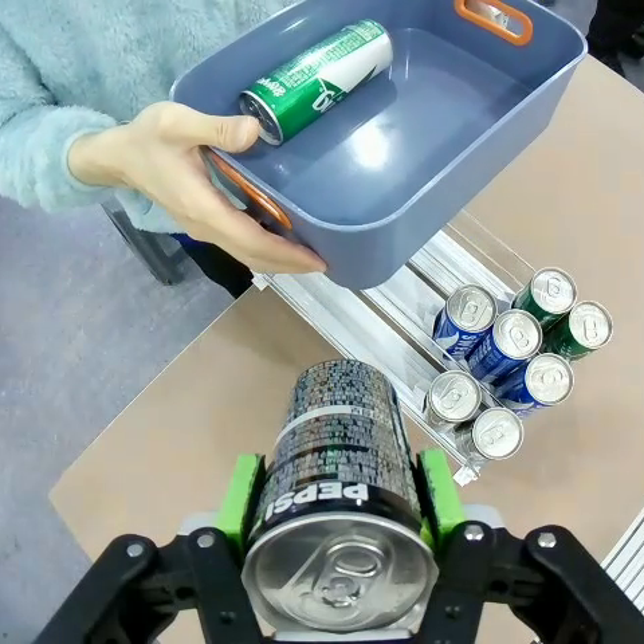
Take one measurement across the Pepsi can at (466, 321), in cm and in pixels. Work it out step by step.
True size ≈ 4.7 cm
Edge pixels: (446, 306), (483, 334)
Size in the image = sqrt((483 - 446)^2 + (334 - 306)^2) = 46 px
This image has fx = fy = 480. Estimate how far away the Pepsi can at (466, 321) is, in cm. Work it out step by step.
Distance from the camera = focal length * true size / size in the image = 480 * 4.7 / 46 = 49.0 cm
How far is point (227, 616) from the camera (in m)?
0.079
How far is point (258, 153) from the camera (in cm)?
39.3
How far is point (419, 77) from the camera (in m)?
0.415
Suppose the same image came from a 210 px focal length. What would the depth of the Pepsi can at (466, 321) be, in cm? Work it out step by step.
Distance from the camera = focal length * true size / size in the image = 210 * 4.7 / 46 = 21.5 cm
